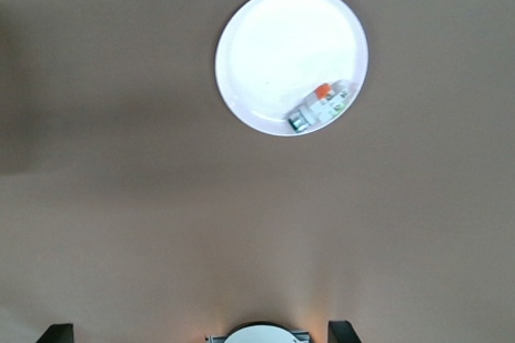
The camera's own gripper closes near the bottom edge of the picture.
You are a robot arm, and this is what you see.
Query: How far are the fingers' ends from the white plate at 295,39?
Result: 0.436 meters from the fingertips.
